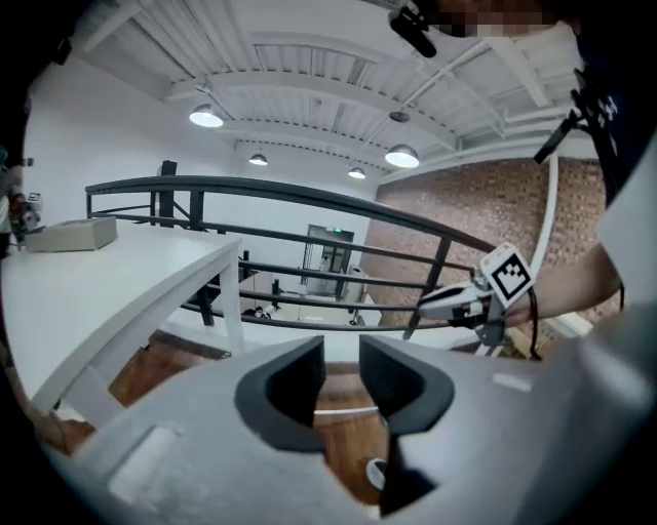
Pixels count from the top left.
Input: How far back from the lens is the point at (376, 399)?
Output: 8.4 centimeters.
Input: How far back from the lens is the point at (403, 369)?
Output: 6.4 centimeters.
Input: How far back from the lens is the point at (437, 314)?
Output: 26.6 centimeters.
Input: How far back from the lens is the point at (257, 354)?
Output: 7.5 centimeters.
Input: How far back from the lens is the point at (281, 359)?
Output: 7.2 centimeters.
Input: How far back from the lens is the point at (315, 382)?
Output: 9.1 centimeters.
